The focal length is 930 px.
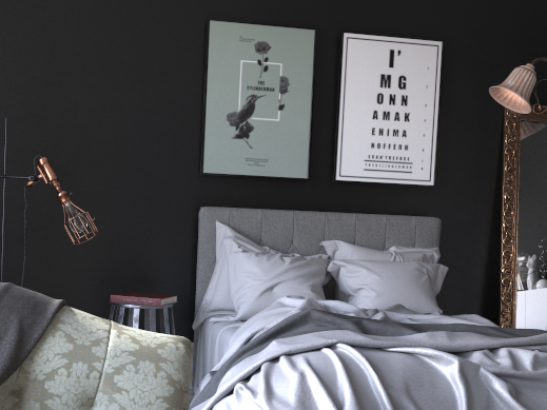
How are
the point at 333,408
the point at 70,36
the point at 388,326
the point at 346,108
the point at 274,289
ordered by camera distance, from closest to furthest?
1. the point at 333,408
2. the point at 388,326
3. the point at 274,289
4. the point at 70,36
5. the point at 346,108

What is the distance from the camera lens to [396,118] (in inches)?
271

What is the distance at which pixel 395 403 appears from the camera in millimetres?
4027

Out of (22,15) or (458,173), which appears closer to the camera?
(22,15)

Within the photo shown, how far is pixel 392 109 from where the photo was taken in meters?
6.88

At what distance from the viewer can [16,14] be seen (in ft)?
20.7

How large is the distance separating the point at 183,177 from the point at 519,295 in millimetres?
2664

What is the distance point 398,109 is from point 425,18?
0.70 metres

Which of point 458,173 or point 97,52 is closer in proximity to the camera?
point 97,52

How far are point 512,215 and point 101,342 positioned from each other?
5082 mm

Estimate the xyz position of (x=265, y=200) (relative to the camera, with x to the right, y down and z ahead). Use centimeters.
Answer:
(-6, -3, 671)

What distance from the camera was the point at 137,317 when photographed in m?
5.74

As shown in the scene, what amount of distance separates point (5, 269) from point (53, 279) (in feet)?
1.06

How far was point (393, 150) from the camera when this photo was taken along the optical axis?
6882 millimetres

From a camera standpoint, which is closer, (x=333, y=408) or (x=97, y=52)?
(x=333, y=408)

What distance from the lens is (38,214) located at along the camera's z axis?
6.34m

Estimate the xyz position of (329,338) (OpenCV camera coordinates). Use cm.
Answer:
(27, 64, 443)

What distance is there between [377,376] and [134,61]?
3.30 meters

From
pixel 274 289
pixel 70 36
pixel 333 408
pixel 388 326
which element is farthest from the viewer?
pixel 70 36

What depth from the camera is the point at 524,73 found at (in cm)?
636

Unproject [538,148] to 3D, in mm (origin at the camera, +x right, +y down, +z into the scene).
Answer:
(2001, -426, 7154)

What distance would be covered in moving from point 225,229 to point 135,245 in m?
0.65

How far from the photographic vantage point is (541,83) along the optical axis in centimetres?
721
